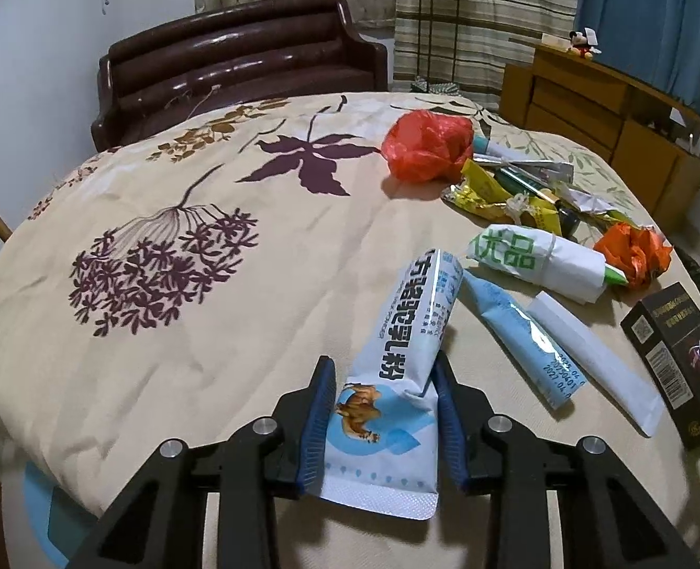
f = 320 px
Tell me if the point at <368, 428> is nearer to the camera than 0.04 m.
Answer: No
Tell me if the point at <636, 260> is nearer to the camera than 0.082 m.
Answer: No
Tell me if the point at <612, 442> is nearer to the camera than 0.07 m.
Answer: No
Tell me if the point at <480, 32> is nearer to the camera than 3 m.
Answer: Yes
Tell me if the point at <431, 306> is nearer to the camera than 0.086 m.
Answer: No
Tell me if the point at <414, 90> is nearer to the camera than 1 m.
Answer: No
